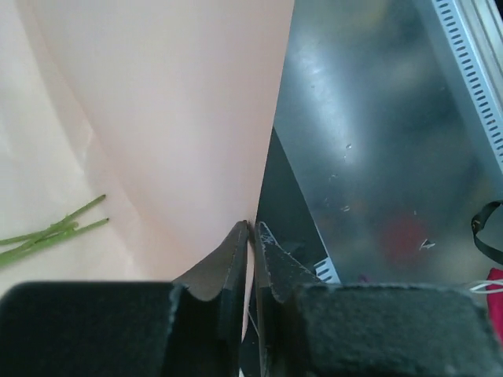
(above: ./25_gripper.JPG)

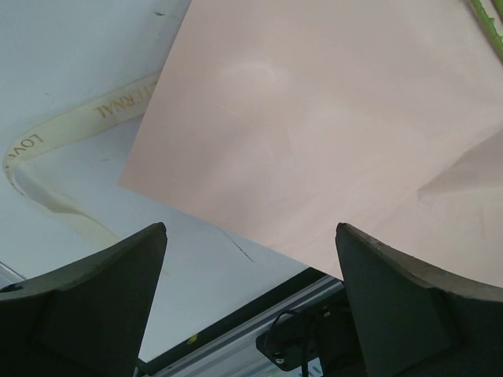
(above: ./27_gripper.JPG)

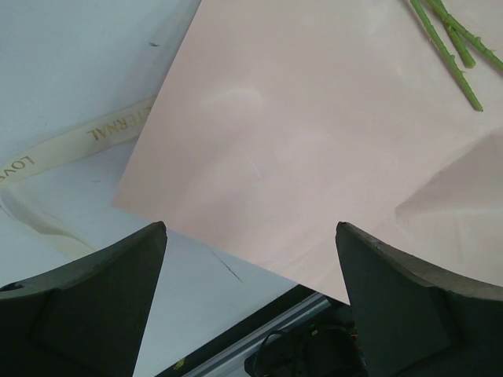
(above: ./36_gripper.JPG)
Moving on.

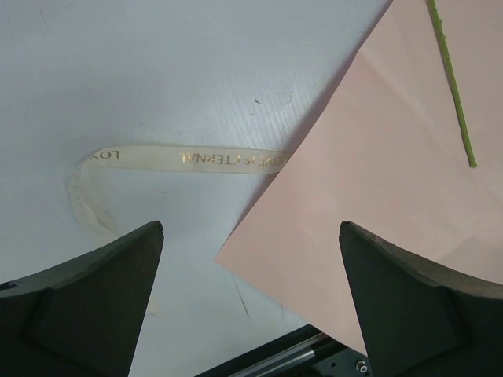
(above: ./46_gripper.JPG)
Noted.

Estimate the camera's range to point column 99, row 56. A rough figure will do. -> 26 cm.
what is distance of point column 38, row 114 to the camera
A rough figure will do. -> 26 cm.
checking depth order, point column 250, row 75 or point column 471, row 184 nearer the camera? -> Point column 250, row 75.
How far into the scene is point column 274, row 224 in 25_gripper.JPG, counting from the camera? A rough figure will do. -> 40 cm.
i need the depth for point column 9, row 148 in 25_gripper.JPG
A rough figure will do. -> 33 cm.
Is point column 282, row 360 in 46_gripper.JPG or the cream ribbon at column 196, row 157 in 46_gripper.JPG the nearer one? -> The cream ribbon at column 196, row 157 in 46_gripper.JPG.
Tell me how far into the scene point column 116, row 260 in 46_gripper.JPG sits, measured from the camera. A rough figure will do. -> 10 cm.
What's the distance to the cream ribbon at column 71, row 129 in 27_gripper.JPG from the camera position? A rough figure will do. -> 25 cm.
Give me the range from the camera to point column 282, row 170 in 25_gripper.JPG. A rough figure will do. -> 41 cm.
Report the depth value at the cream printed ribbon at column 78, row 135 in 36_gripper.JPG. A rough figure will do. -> 25 cm.
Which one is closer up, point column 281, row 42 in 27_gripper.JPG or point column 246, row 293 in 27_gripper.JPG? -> Point column 281, row 42 in 27_gripper.JPG.
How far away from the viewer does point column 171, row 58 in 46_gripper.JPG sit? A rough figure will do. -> 27 cm.
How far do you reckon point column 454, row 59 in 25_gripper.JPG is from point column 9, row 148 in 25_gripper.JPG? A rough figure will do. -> 64 cm.
